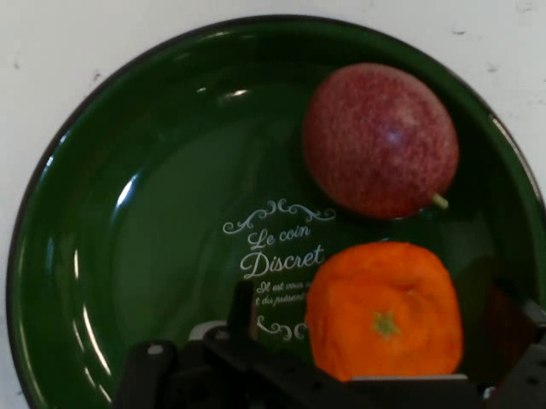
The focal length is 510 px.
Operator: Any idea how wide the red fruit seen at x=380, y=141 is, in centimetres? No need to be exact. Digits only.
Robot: 6
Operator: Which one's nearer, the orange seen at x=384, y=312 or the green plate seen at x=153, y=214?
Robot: orange
